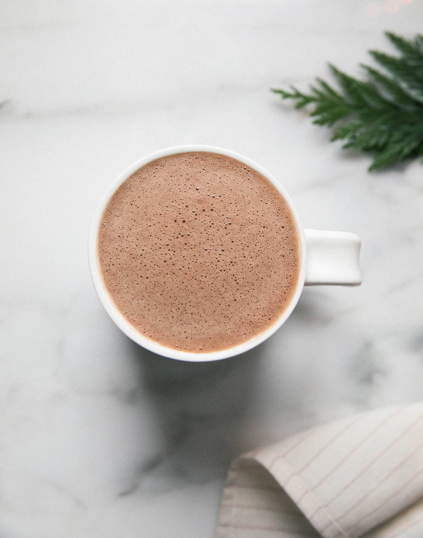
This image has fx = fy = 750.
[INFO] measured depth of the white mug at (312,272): 31.4 centimetres
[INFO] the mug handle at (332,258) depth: 31.8 centimetres
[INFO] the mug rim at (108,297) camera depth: 30.2 centimetres
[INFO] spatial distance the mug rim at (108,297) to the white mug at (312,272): 8.6 centimetres
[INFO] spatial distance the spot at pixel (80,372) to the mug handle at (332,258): 13.1 centimetres
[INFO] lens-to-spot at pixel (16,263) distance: 35.6 centimetres
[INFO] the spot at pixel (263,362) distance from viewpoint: 36.2 centimetres
